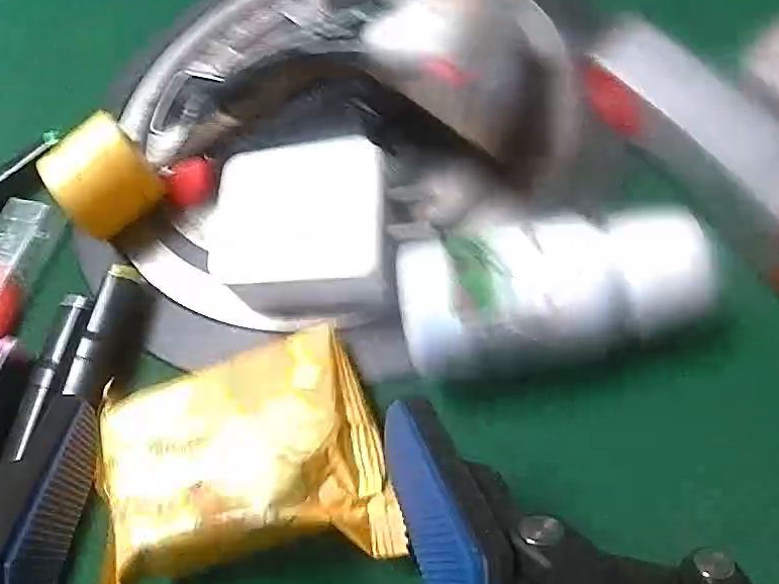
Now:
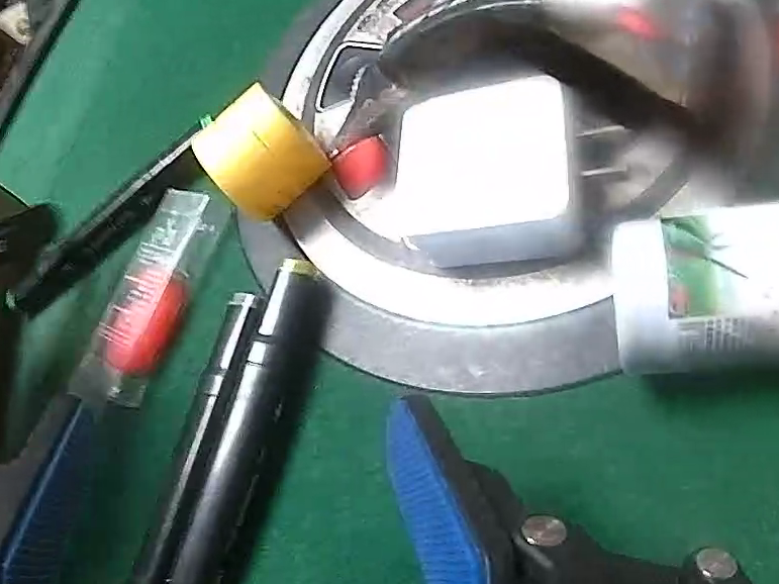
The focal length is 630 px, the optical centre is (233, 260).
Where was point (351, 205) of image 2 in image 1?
[176, 219]
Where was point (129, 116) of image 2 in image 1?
out of view
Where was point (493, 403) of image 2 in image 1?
hidden
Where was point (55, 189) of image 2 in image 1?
out of view
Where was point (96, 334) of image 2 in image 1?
out of view
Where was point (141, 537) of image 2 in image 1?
out of view
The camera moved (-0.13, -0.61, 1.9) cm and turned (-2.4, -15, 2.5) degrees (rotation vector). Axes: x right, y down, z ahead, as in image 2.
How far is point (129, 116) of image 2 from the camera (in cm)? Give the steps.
In image 1: out of view, so can't triangulate
Depth by eye ≈ 33.9 cm
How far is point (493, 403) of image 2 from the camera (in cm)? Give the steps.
In image 1: hidden, so can't triangulate
Depth by eye ≈ 14.6 cm
